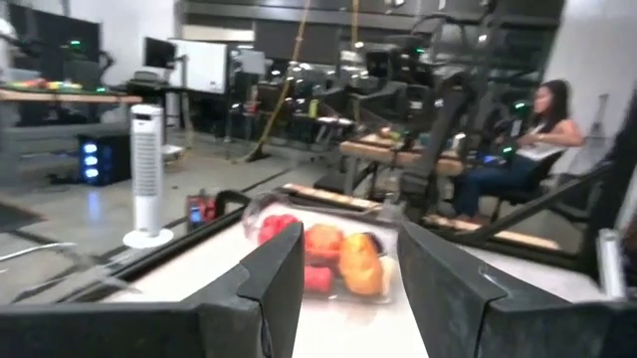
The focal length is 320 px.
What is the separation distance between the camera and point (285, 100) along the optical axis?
503.2 cm

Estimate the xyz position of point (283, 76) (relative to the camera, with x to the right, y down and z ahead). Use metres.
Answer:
(-0.603, -1.656, 5.028)

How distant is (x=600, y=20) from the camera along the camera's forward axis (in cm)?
424.0

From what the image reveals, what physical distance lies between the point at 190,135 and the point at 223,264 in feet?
18.63

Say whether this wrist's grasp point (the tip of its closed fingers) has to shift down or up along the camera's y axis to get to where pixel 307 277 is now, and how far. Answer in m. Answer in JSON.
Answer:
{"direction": "down", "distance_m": 0.124}

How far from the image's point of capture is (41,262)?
6.398 feet

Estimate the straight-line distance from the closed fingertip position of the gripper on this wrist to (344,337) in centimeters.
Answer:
35.3

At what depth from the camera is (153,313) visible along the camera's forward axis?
0.113ft

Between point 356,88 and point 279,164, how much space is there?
456.8 centimetres

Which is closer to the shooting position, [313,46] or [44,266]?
[44,266]

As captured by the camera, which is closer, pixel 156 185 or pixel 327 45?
pixel 156 185

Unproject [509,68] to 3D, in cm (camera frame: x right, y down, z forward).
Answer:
(270.1, -164.6, 461.1)

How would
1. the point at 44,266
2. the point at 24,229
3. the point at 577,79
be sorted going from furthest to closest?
1. the point at 577,79
2. the point at 24,229
3. the point at 44,266

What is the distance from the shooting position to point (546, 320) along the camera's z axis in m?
0.04

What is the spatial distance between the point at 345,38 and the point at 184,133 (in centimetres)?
324.3

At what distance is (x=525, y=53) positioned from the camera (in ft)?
14.85

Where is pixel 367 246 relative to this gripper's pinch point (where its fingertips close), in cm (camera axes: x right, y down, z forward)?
(6.0, 7.9, 38.7)

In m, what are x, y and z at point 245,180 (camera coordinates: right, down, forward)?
(-0.955, -0.020, 4.032)

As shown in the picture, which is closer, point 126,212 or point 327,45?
point 126,212

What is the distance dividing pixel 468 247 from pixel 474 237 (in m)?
0.03

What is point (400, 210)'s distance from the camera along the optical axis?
86.9 centimetres

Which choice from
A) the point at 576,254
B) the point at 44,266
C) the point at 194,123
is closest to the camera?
the point at 576,254

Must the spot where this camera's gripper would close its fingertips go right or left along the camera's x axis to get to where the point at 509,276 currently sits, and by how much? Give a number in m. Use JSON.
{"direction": "right", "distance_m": 0.030}

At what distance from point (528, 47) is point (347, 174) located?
3967mm

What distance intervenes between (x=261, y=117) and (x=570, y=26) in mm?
4569

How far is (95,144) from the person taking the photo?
3266mm

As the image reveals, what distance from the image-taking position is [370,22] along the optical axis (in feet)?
15.70
